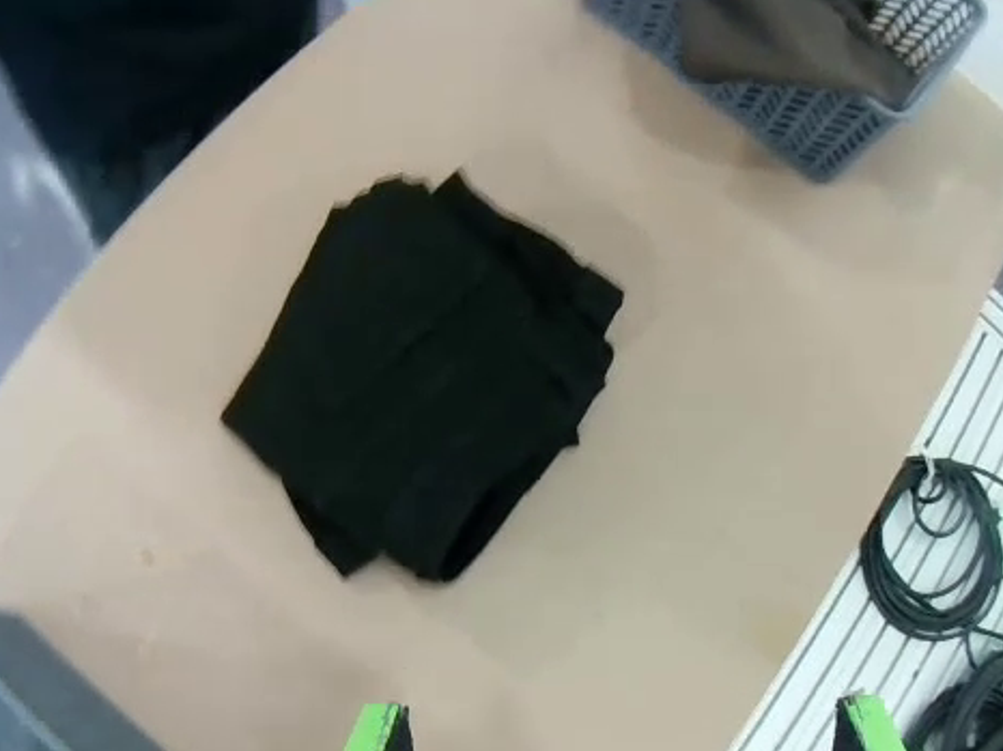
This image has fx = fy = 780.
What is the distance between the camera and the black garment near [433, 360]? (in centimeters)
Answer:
44.0 cm.
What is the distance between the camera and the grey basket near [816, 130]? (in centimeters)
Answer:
56.2 cm.
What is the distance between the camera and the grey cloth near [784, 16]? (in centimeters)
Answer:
44.9 cm.
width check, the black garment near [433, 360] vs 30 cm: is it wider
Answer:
No.
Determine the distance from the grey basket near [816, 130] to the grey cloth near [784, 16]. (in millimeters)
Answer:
127 mm.
